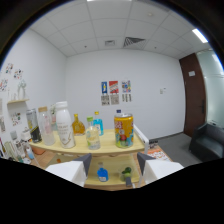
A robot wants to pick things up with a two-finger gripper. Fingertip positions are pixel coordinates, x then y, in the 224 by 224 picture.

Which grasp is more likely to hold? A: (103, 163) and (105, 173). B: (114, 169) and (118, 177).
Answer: A

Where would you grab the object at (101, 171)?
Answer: [[94, 169], [108, 168]]

